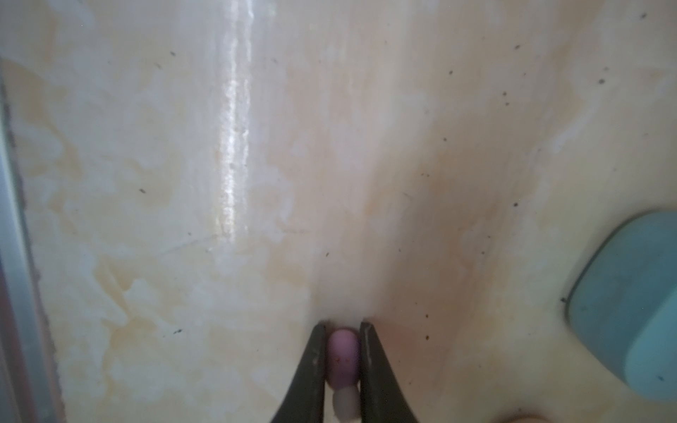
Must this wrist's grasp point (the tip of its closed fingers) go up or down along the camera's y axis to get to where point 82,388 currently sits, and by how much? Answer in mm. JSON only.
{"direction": "down", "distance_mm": 23}

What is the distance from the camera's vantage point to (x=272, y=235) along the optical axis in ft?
0.278

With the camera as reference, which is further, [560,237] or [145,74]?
[560,237]

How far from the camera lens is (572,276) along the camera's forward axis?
95mm

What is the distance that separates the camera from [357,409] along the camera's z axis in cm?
8.0

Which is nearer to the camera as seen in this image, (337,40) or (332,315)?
(337,40)

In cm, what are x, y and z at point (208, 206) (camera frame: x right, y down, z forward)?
(-4.5, 0.1, 8.1)

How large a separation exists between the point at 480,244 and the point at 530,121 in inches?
1.65

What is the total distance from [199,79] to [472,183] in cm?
9.3

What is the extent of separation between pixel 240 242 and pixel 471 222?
84 mm

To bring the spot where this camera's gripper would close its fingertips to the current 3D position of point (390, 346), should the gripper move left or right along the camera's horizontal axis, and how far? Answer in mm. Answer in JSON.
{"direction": "right", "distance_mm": 21}

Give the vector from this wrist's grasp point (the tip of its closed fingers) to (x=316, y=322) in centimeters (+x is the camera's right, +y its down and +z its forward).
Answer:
(-1.0, -0.6, 0.1)

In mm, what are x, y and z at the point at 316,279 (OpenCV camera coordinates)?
(-9, 27, 90)

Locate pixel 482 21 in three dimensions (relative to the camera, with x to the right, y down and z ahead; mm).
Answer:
(41, -49, 69)

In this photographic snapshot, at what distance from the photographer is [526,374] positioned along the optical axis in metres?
0.109

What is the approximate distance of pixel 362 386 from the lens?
0.242ft

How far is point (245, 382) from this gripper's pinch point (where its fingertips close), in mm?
49

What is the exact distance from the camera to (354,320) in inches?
3.79

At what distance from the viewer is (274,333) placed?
9.7 centimetres

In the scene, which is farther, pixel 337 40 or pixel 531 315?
pixel 531 315

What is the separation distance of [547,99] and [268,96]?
0.289 feet

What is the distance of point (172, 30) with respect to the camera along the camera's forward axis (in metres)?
0.067

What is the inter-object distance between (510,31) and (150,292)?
0.481 feet

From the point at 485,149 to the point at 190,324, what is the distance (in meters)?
0.125

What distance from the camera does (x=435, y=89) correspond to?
0.073 m
